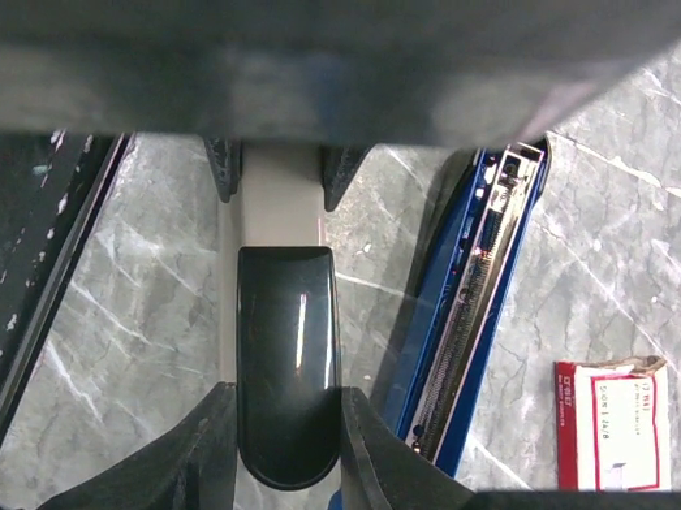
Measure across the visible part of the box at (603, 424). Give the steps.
True size ≈ 4.1 cm
Edge pixels: (558, 426), (668, 423)
Size in pixels = sqrt((668 - 558)^2 + (426 - 423)^2) = 110 px
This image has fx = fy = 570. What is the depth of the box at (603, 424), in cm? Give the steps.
Distance = focal length * true size / size in pixels = 570 * 4.1 / 110 = 21.2 cm
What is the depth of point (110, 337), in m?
0.190
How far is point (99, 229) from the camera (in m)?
0.189
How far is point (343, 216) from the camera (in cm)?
20.1
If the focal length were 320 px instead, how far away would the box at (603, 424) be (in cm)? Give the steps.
Distance = focal length * true size / size in pixels = 320 * 4.1 / 110 = 11.9 cm
